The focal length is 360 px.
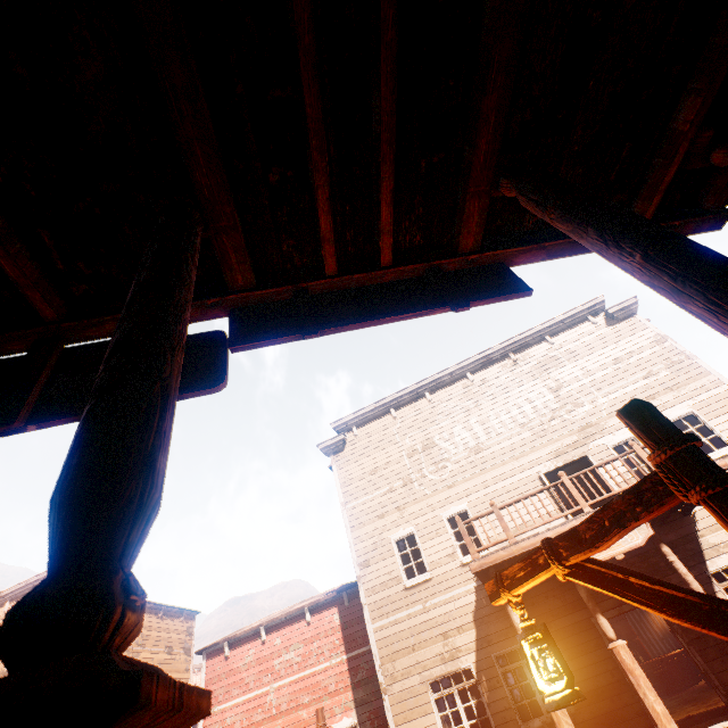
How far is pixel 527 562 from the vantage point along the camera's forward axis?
239 centimetres

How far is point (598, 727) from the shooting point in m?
8.57

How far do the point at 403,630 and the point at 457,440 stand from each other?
6541mm

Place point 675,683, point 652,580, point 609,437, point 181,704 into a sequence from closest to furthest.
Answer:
point 181,704, point 652,580, point 609,437, point 675,683

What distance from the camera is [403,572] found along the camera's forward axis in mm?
12141

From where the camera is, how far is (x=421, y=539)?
1258cm

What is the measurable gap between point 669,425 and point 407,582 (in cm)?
1204

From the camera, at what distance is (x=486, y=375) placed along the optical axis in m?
15.7

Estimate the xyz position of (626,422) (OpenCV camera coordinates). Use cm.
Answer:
(146, 33, 203)

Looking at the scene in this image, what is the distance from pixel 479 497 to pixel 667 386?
7.60 metres

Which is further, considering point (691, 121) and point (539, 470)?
point (539, 470)

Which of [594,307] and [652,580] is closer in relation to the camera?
[652,580]

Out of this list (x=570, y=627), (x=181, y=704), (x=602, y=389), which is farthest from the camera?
(x=602, y=389)

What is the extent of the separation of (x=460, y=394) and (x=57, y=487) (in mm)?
15611

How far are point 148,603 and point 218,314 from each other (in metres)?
25.5

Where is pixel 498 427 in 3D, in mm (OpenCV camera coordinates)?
(5202, 2436, 14047)

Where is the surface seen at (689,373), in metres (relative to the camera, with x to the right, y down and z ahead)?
(11.34, 0.34, 12.66)

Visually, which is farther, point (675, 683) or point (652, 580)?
point (675, 683)

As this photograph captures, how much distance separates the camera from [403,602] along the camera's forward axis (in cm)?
1162

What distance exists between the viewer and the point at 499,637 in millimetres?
10227

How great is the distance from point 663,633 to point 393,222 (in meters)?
24.7

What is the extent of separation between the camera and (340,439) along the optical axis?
52.9 ft

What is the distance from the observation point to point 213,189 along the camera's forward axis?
75.9 inches
